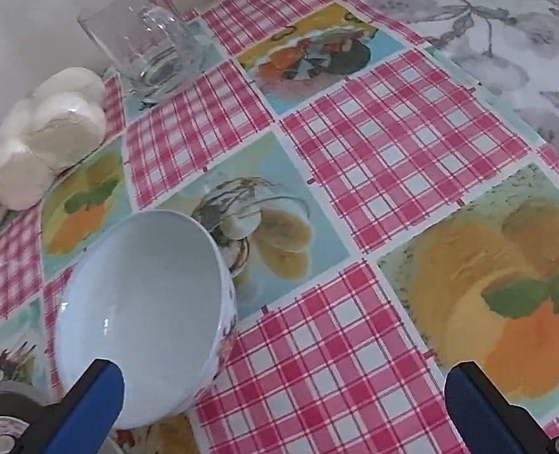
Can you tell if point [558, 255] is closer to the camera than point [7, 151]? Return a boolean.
True
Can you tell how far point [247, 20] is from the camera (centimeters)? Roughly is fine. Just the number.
37
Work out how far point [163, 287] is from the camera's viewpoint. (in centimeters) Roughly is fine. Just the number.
21
